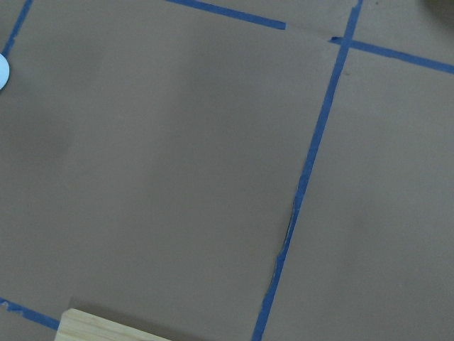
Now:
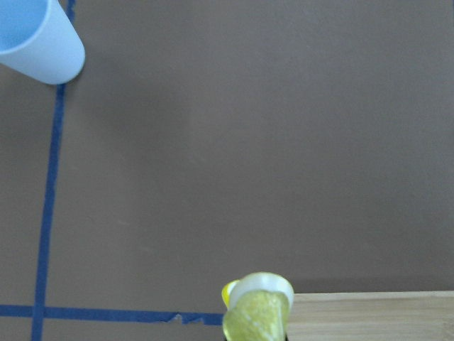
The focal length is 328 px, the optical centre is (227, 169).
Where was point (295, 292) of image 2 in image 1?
[98, 315]
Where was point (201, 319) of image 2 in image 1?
[21, 311]
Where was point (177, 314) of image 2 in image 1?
[5, 301]
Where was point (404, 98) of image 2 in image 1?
[244, 183]
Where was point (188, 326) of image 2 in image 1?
[10, 313]
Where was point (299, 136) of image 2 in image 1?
[147, 189]
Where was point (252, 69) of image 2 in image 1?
[130, 123]
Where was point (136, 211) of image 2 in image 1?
[4, 211]
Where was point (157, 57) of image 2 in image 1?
[62, 93]
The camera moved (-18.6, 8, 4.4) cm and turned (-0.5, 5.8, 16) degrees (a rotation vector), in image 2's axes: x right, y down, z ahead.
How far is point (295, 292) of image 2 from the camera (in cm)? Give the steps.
Same point in image 1: (98, 315)
Lens distortion: small
With the camera's turn undone = (98, 315) rotated by (0.5, -5.8, -16) degrees = (107, 353)
Shift in x = 107 − 295 = -188 px
Pixels from centre = 107 − 227 = -120 px
Depth = (focal length × move right − pixels from centre × move ahead) / shift = (328 × (-18.6) − (-120) × 4.4) / (-188) = (-6100.8 − (-528)) / (-188) = -5572.8 / (-188) = 29.6 cm
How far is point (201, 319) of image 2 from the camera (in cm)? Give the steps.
Same point in image 1: (21, 311)
Lens distortion: small
With the camera's turn undone = (21, 311) rotated by (0.5, -5.8, -16) degrees = (24, 376)
Shift in x = 24 − 201 = -177 px
Pixels from centre = 24 − 227 = -203 px
Depth = (focal length × move right − pixels from centre × move ahead) / shift = (328 × (-18.6) − (-203) × 4.4) / (-177) = (-6100.8 − (-893.2)) / (-177) = -5207.6 / (-177) = 29.4 cm
